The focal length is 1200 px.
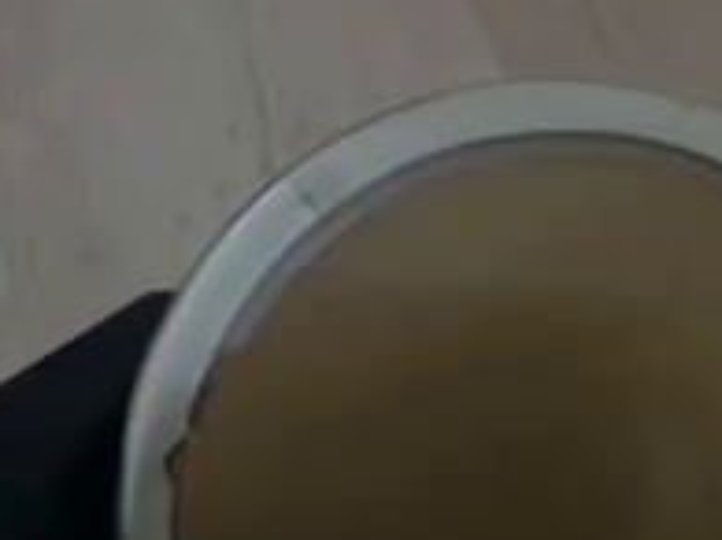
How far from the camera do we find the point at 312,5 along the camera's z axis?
0.20 metres

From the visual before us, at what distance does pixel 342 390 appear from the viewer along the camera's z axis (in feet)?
0.27

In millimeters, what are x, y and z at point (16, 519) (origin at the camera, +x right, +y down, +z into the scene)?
(-19, 14, 71)

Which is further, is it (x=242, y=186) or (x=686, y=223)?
(x=242, y=186)

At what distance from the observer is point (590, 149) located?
0.272ft

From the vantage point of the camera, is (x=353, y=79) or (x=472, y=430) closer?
(x=472, y=430)

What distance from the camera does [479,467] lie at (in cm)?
8.2

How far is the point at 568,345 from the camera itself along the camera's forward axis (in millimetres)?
82

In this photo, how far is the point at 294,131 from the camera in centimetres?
19.8

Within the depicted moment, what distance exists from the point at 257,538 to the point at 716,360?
3.3 centimetres

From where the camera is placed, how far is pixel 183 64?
0.20m

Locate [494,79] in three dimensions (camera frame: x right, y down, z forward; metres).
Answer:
(0.022, -0.032, 0.197)

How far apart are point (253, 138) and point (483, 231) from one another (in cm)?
11.9

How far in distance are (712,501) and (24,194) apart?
0.470 ft

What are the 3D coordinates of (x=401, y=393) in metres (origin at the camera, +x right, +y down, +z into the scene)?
(0.003, 0.008, 0.082)

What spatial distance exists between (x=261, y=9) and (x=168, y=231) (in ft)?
0.13

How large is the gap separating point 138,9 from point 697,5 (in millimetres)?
95

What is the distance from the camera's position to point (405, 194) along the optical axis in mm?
84

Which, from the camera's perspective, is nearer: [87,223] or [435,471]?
[435,471]

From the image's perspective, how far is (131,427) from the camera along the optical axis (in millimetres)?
83
